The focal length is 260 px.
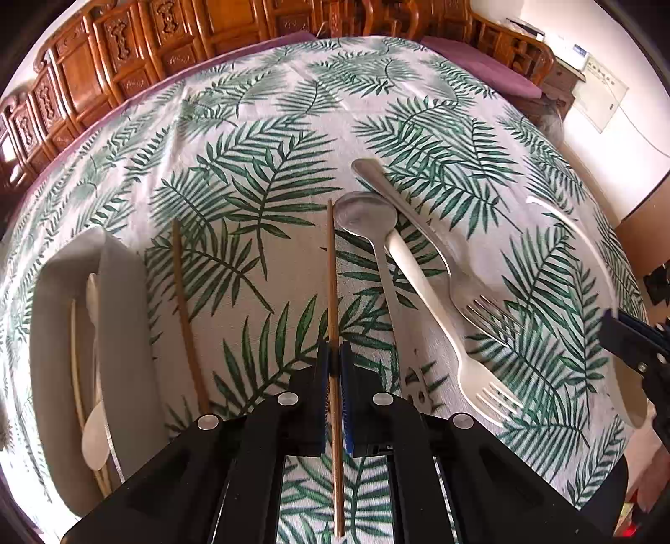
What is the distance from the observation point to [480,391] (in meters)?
0.129

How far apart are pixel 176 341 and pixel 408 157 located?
233 millimetres

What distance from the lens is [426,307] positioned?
0.152 metres

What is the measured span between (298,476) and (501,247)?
0.209m

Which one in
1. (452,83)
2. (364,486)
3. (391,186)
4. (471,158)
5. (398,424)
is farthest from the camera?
(452,83)

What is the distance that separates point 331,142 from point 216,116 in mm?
163

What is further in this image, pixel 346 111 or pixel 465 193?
pixel 346 111

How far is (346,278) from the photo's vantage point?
0.524 ft

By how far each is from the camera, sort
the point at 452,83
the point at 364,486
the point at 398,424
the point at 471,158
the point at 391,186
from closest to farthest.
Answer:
the point at 398,424 → the point at 364,486 → the point at 391,186 → the point at 471,158 → the point at 452,83

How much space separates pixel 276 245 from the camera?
16.9cm

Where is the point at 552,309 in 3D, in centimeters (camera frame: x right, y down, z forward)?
(17.0, 1.9, 14.8)

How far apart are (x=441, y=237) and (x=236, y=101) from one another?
0.293m

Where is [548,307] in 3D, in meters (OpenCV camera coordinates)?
(0.166, 0.018, 0.148)

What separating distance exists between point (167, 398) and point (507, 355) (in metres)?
0.226

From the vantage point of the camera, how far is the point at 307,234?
17.2 cm

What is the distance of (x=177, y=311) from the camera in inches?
6.00

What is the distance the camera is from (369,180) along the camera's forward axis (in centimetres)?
18.7

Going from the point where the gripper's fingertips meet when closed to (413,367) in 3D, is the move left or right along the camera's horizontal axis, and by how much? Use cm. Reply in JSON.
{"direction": "right", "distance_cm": 4.6}

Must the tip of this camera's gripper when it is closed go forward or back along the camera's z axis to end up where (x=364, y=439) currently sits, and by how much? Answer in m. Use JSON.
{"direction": "back", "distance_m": 0.062}

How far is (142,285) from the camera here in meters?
0.153

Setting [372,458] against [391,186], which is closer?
[372,458]

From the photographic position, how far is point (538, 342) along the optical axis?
0.458 feet

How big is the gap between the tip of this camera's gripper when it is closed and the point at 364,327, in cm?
2.7

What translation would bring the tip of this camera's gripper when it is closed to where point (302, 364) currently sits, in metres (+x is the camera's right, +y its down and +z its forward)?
(-0.018, 0.011, 0.011)

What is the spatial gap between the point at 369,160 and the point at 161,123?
0.309 metres

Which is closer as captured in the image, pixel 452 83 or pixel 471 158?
pixel 471 158

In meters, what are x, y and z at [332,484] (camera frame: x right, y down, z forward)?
(-0.001, 0.113, 0.114)
